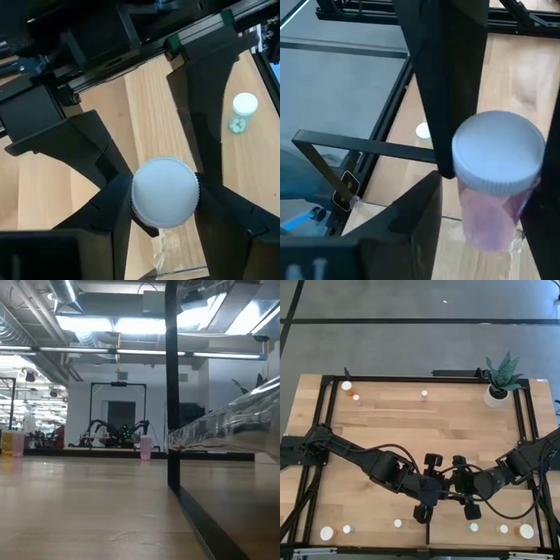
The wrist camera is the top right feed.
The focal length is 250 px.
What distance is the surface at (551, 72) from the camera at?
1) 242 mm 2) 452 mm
2
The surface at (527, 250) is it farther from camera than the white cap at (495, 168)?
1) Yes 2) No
1
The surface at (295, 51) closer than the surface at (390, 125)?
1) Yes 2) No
2
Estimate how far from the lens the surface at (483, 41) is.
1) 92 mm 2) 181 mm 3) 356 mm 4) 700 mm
1
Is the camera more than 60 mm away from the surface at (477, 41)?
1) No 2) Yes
2
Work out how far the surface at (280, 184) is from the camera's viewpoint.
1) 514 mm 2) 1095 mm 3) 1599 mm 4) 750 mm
4
